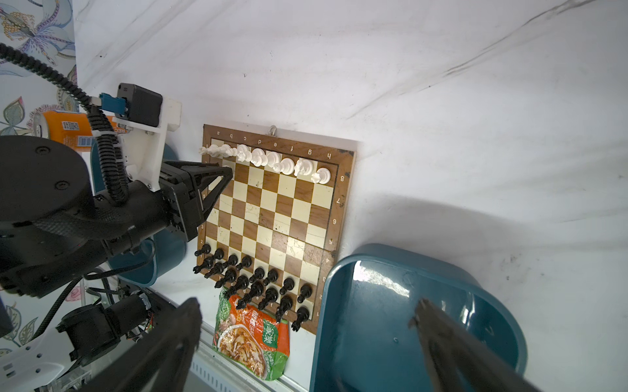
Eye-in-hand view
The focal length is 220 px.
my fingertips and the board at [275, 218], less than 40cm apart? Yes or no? Yes
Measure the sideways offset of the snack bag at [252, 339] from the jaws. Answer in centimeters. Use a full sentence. Seen from the wrist camera, the snack bag at [252, 339] is offset from the fingertips by 8.9cm to the left.
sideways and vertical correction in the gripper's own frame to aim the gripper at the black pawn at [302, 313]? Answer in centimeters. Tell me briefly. Go 0.5cm to the left and 19.2cm down.
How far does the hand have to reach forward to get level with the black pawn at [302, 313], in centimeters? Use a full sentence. In the gripper's forward direction, the gap from the tips to the black pawn at [302, 313] measures 13.1cm.
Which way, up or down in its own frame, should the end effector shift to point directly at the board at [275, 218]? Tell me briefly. It's down in the gripper's frame.
